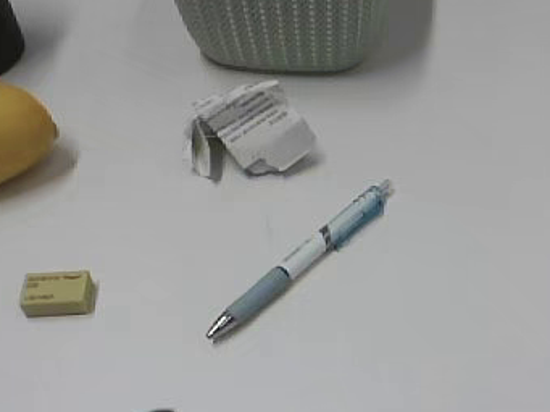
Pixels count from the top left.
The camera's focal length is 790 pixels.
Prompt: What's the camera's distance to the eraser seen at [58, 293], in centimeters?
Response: ~40.3 centimeters

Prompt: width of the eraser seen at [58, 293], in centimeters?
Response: ~2.3 centimeters

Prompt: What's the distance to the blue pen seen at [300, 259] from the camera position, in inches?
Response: ~16.7 inches

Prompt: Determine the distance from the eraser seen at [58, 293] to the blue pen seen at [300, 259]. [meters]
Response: ~0.123 meters

